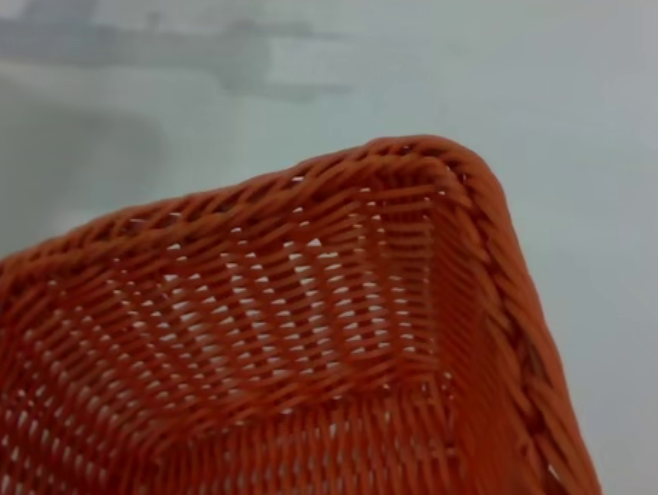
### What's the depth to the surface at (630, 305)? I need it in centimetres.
46.1 centimetres

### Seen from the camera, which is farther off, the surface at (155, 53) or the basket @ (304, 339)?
The surface at (155, 53)

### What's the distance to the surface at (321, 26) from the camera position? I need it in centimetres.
66.0 centimetres

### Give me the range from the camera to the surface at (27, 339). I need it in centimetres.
31.6 centimetres

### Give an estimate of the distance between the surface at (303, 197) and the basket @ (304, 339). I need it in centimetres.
7.5 centimetres

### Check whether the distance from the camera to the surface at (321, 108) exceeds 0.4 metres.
Yes

